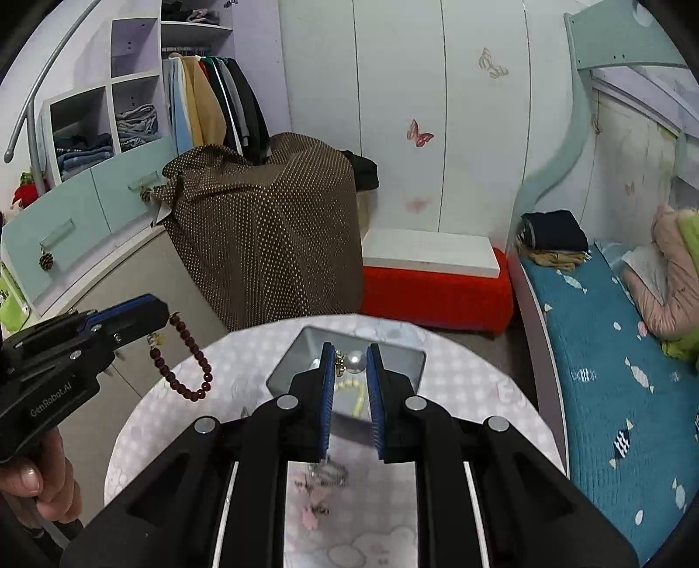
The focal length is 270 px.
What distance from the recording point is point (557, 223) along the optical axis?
34.89 inches

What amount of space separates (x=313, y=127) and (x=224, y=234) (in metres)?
0.78

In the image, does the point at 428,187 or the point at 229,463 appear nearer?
the point at 229,463

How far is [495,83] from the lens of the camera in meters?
0.79

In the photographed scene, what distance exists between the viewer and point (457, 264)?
41.34 inches

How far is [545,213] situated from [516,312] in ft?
1.64

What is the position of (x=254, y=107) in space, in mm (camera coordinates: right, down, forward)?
(-430, -808, 987)

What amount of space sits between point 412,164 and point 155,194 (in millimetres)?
1066

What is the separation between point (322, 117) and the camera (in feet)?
3.63

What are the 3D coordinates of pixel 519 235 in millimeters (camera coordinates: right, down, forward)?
(789, -227, 1060)

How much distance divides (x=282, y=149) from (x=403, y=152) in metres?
0.54

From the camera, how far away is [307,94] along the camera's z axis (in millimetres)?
1041

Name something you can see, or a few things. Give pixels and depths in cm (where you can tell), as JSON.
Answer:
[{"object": "red bench", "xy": [437, 289], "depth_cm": 109.0}, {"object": "brown dotted cloth", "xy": [262, 227], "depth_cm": 63.3}, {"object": "open grey metal box", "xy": [411, 356], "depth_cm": 27.3}, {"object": "checked tablecloth", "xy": [459, 393], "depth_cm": 28.4}, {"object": "pale yellow bead string", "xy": [356, 393]}, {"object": "pearl earring", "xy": [355, 361]}]

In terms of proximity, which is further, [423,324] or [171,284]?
[423,324]

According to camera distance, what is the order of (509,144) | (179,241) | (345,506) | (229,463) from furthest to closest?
(509,144) > (179,241) > (345,506) > (229,463)

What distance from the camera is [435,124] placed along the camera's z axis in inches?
39.41

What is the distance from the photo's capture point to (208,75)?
29.55 inches

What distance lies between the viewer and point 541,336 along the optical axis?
2.353 ft
